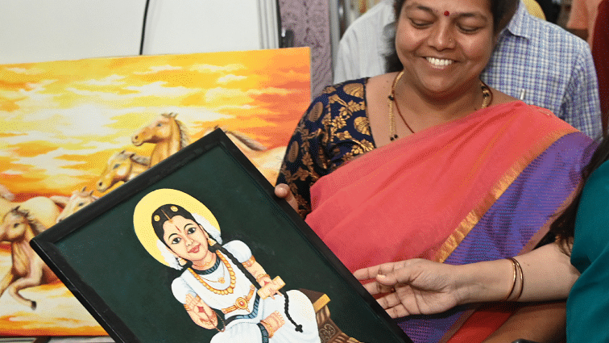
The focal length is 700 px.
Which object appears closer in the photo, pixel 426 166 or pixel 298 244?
pixel 298 244

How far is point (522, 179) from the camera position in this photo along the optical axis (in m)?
1.49

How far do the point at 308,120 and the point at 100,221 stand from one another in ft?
2.36

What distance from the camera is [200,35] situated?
2.14 m

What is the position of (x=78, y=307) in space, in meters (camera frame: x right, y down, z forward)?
(-0.66, 0.40, 2.15)

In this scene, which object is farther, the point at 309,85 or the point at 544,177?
the point at 309,85

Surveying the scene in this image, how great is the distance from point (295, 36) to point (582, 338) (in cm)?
174

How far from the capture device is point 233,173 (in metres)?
1.28

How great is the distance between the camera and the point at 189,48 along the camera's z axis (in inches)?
85.0

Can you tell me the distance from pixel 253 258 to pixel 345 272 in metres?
0.18

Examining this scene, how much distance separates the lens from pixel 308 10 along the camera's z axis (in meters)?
2.65

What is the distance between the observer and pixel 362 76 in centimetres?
262

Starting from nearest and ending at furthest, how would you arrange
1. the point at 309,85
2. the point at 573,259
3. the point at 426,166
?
the point at 573,259 → the point at 426,166 → the point at 309,85

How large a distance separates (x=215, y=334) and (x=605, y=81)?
7.52ft

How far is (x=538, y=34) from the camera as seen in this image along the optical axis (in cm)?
224

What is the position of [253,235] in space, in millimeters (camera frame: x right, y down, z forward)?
(-87, 111, 1246)

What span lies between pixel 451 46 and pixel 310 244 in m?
0.59

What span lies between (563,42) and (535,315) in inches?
44.5

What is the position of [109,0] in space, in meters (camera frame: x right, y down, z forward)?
(-0.57, -0.51, 2.16)

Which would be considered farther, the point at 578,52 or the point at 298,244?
the point at 578,52

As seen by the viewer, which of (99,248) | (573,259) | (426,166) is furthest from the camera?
(426,166)

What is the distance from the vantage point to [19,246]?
2190mm

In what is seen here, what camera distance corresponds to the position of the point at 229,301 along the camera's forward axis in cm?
114
